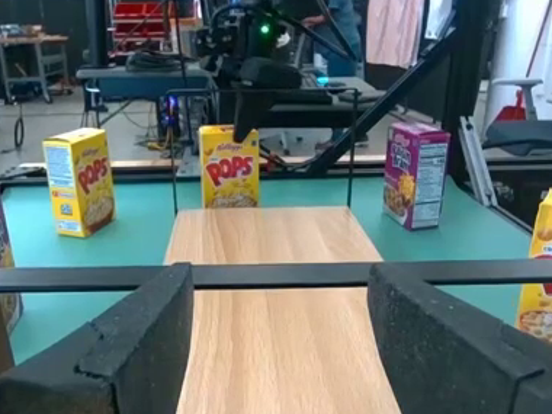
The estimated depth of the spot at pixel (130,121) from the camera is 4.164 m.
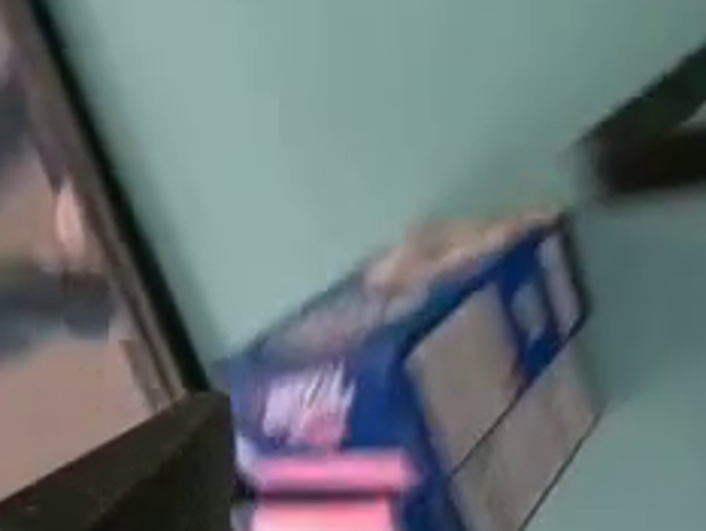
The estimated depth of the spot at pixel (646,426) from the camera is 0.388 m.
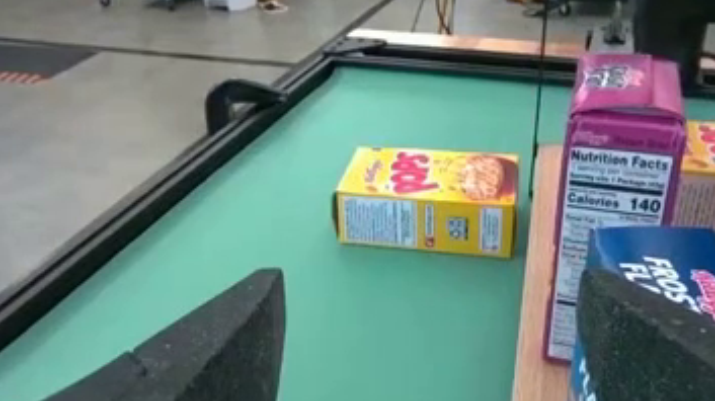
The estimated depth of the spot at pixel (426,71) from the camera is 0.722 m.
